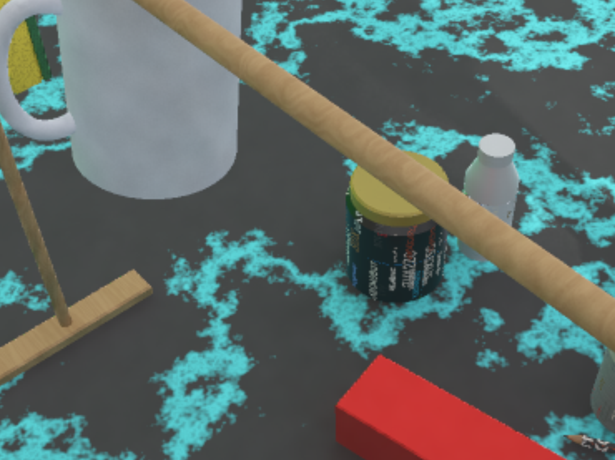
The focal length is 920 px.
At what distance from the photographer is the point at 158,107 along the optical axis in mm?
429

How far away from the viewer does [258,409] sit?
746 mm

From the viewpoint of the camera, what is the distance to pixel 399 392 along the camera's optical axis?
68.9 centimetres

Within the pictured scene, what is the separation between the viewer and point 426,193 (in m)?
0.26

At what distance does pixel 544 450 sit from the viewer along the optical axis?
2.134 ft

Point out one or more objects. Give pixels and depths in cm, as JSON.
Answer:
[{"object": "mug", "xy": [130, 60], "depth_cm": 41.2}, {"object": "block", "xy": [456, 457], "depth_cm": 64.9}]

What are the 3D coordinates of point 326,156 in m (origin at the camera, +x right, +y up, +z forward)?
(0.020, 0.076, 0.961)

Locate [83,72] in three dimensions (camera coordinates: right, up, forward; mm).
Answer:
(-103, 72, 426)

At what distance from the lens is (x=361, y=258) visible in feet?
2.59

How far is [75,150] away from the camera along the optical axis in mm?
470

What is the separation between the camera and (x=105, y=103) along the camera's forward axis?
1.412ft
